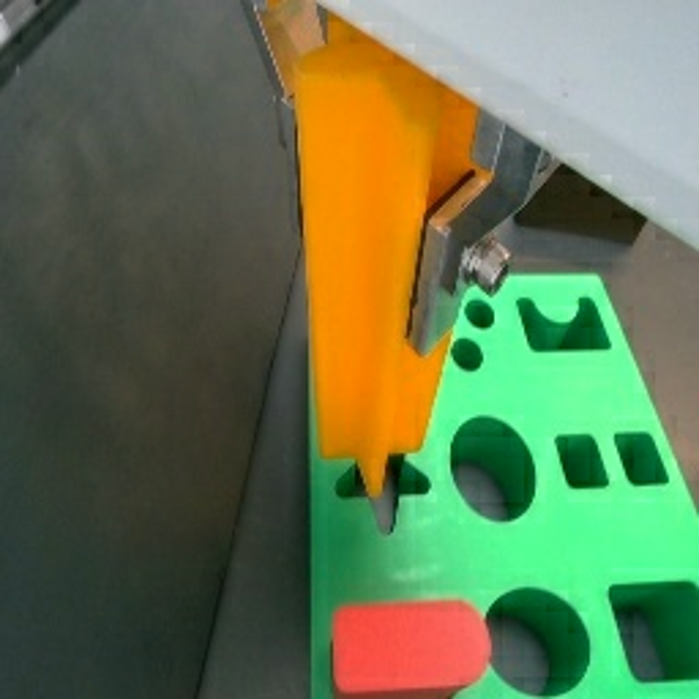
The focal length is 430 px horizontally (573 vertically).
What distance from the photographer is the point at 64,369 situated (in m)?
0.223

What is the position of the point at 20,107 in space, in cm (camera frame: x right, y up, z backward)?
(-17.7, 10.1, -23.3)

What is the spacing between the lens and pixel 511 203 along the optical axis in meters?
0.100

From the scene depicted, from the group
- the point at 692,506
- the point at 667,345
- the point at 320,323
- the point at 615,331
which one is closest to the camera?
the point at 320,323

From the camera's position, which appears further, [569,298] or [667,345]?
[667,345]

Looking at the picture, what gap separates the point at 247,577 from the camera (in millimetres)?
275

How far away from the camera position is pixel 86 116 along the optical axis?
0.263 metres

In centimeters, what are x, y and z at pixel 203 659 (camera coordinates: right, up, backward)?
(-8.1, -13.6, -25.0)

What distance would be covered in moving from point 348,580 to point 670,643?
194mm

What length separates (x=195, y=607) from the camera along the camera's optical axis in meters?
0.253

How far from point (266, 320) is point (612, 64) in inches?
11.95

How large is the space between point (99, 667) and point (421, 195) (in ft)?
0.738

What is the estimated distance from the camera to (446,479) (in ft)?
0.841

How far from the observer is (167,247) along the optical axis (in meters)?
0.289

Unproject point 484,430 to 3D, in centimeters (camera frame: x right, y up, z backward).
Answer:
(9.5, -3.9, -28.4)

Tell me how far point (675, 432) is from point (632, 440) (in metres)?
0.089

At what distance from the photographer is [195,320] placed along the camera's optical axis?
29.5cm

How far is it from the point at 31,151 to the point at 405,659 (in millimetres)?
270

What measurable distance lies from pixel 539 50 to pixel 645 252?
1.482 ft

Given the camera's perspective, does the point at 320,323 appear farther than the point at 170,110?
No

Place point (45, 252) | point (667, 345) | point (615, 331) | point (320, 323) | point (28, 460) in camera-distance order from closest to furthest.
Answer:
point (320, 323), point (28, 460), point (45, 252), point (615, 331), point (667, 345)

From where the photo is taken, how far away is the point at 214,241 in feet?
1.058
